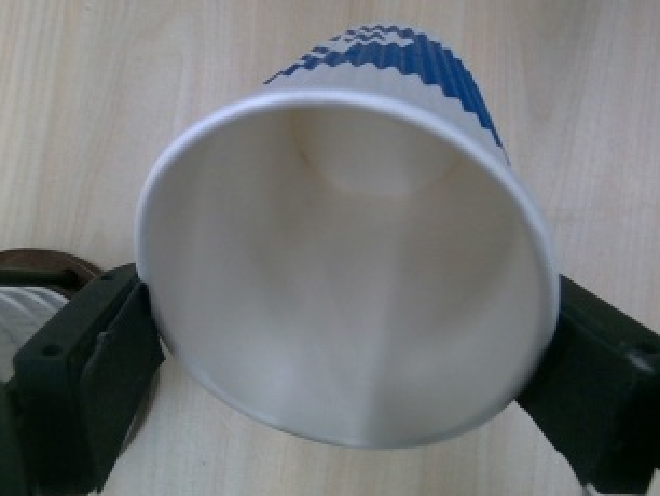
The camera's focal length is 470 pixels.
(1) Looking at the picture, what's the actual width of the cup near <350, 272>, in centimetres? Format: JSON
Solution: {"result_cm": 7}
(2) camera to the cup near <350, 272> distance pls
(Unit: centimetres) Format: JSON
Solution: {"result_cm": 12}
